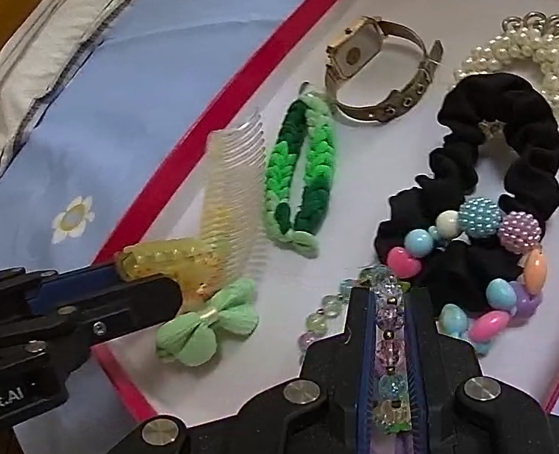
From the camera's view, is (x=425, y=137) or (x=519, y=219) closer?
(x=519, y=219)

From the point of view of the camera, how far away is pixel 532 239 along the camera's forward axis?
0.123m

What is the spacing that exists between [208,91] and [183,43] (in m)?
0.105

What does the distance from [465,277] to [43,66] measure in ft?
1.959

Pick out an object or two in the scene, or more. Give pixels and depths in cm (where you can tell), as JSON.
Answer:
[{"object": "black scrunchie", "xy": [495, 146], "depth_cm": 16.3}, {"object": "clear hair comb", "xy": [233, 194]}, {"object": "chunky colourful bead bracelet", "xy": [495, 258]}, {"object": "watch", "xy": [376, 71], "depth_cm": 23.4}, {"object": "green braided bracelet", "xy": [301, 176]}, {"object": "pearl scrunchie", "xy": [539, 57], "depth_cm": 16.9}]

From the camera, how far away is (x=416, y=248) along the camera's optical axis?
0.488ft

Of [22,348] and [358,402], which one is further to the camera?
[22,348]

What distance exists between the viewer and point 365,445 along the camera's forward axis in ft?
0.237

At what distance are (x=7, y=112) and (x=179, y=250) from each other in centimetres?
49.0

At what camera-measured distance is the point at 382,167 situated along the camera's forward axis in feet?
0.654

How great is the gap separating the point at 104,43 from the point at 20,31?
35.3 cm

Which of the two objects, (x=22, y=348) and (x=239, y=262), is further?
(x=239, y=262)

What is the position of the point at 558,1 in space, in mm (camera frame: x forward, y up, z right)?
(186, 118, 141)

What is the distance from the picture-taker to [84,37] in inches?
21.62

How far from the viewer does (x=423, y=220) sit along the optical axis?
0.504ft

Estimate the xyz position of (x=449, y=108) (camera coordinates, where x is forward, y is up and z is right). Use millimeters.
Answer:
(162, 45, 63)

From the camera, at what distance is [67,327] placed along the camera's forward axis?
141 mm

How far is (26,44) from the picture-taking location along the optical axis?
575mm
